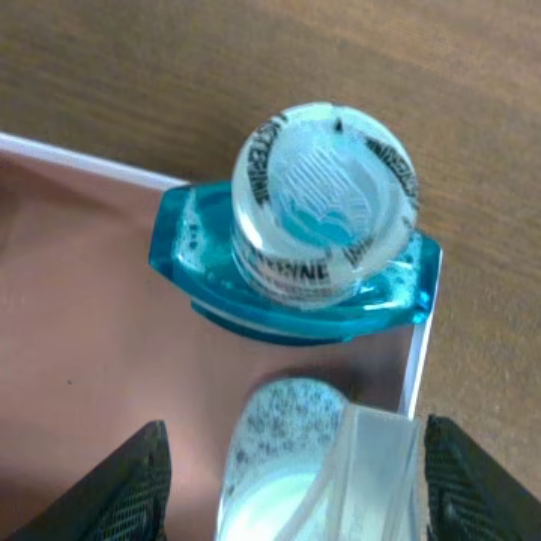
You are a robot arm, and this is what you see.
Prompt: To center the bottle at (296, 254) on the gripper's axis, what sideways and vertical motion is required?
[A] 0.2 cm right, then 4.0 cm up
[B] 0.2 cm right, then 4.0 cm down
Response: [A]

